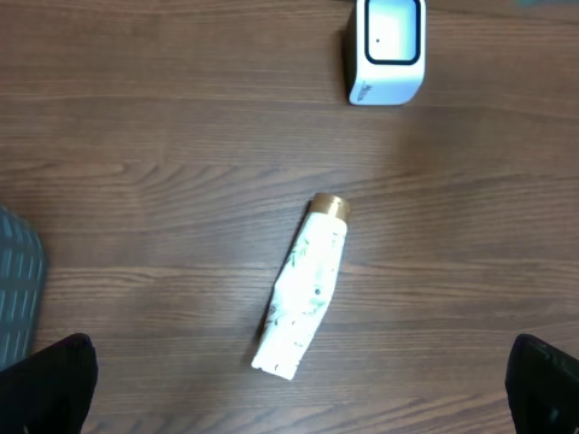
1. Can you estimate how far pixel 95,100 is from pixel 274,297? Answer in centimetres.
32.4 cm.
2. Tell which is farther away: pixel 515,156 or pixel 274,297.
Pixel 515,156.
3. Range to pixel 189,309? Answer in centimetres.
44.9 cm.
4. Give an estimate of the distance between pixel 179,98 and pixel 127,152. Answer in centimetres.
9.5 cm.
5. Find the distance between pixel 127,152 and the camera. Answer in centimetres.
47.5 cm.
